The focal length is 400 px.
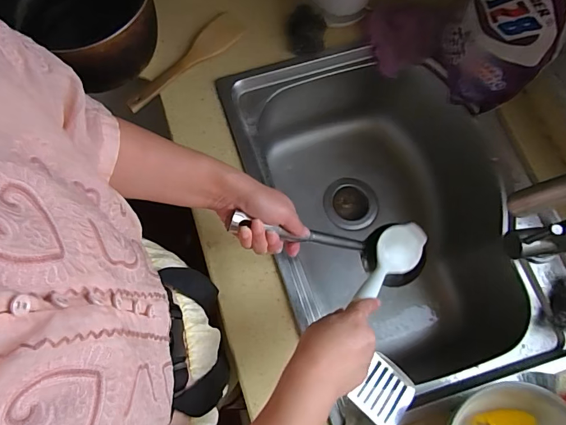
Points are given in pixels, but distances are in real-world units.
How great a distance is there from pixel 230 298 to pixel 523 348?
412 millimetres

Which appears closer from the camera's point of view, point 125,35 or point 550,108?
point 125,35

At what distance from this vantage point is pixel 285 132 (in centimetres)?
81.8

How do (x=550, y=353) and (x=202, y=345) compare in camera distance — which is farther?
(x=550, y=353)

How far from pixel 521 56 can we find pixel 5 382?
66.8 cm

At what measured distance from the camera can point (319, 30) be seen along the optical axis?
0.69m

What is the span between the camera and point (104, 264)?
0.25 meters

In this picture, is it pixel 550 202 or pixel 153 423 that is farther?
pixel 550 202

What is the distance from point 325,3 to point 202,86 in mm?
240

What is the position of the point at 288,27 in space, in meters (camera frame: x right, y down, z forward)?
(0.004, -0.315, 0.701)

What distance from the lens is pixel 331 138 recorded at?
0.84 meters

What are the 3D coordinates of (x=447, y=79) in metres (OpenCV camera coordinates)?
(0.268, -0.220, 0.713)

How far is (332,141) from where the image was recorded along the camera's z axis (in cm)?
84.3

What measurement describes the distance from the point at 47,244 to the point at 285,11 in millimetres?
628

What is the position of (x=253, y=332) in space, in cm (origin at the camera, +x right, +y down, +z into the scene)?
(-4.4, 16.9, 56.3)

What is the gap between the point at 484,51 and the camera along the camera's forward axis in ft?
2.07

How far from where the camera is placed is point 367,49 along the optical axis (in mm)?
714

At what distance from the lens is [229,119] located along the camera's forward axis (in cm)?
66.2

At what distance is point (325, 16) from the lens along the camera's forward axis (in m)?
0.70

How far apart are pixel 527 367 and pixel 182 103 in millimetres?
632

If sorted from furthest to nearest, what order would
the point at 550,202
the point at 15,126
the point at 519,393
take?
the point at 519,393 > the point at 550,202 > the point at 15,126

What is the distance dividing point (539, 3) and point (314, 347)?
503mm

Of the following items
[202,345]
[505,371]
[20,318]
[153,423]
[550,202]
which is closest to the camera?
[20,318]
